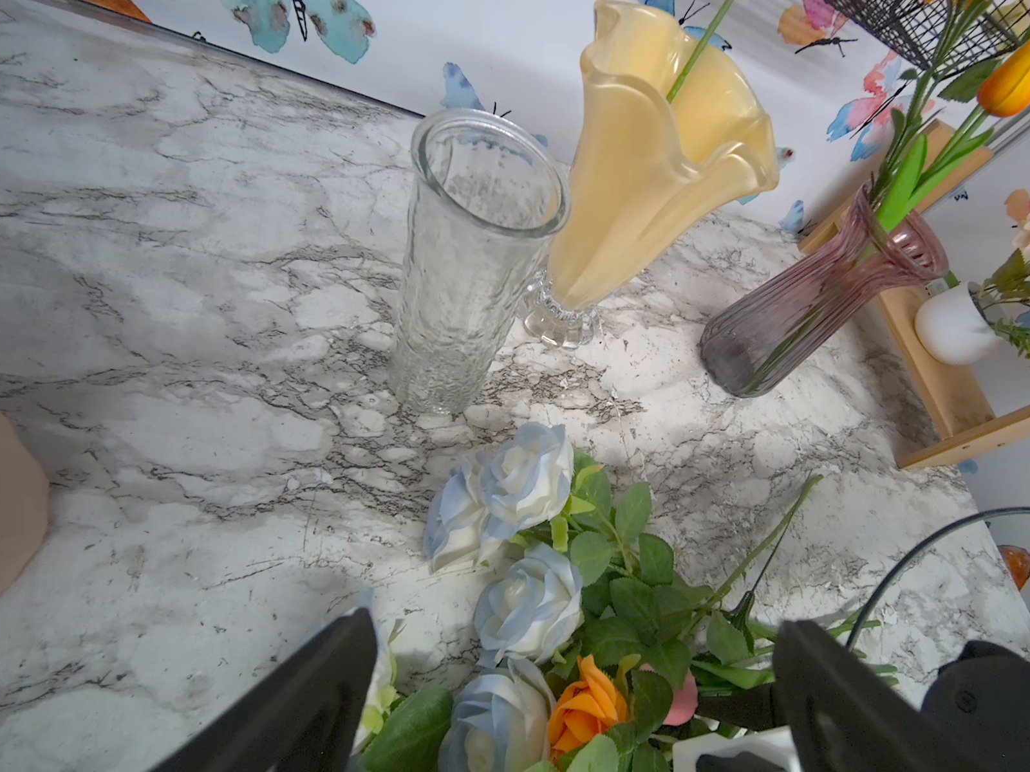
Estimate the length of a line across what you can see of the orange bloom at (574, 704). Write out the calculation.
Real size ≈ 3.6 cm
Edges: (550, 719), (613, 683)
Size in the image = √((613 - 550)² + (719 - 683)²) = 73 px
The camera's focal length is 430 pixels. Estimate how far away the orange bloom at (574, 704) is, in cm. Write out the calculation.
Distance = focal length · real size / size in the image = 430 · 3.6 / 73 = 21.2 cm
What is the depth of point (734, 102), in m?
0.29
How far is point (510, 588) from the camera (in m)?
0.26
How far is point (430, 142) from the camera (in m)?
0.20
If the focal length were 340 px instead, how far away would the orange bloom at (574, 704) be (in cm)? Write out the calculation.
Distance = focal length · real size / size in the image = 340 · 3.6 / 73 = 16.8 cm
